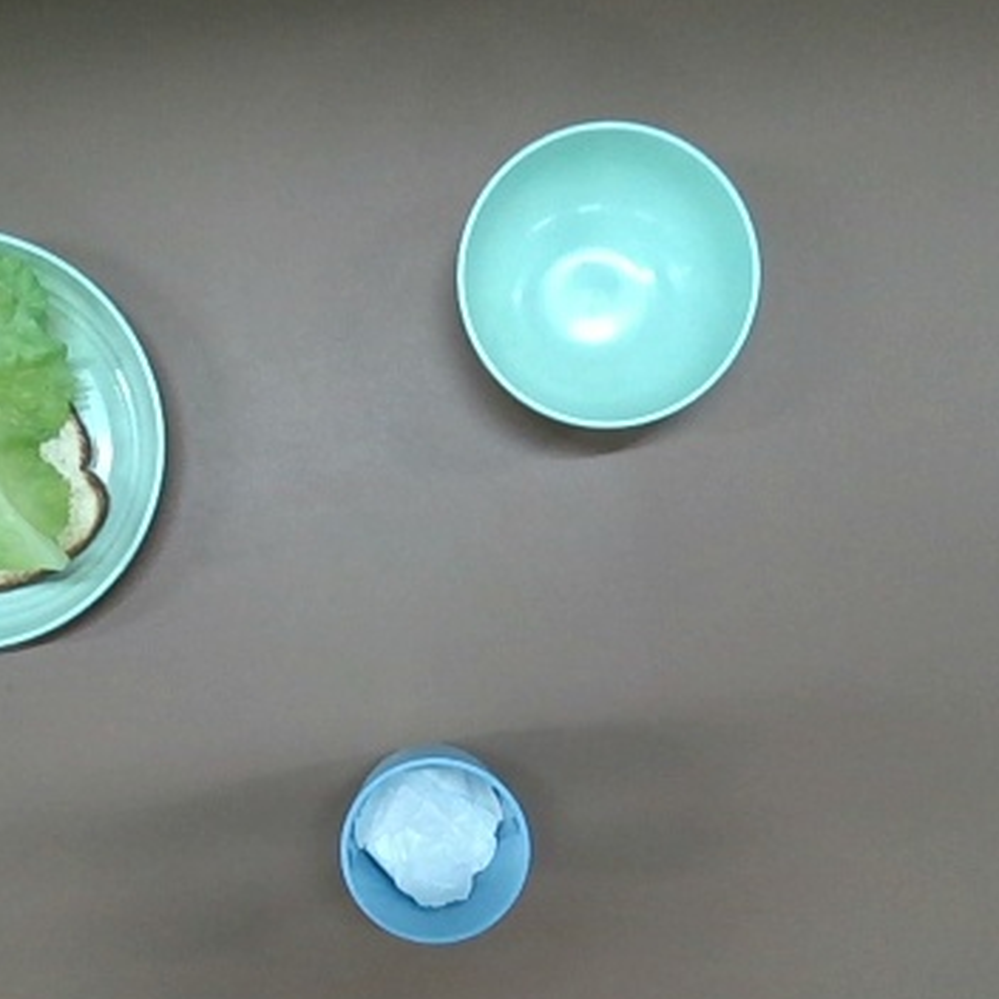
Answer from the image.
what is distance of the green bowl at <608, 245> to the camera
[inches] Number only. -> 20.7
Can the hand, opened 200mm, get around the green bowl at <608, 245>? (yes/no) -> yes
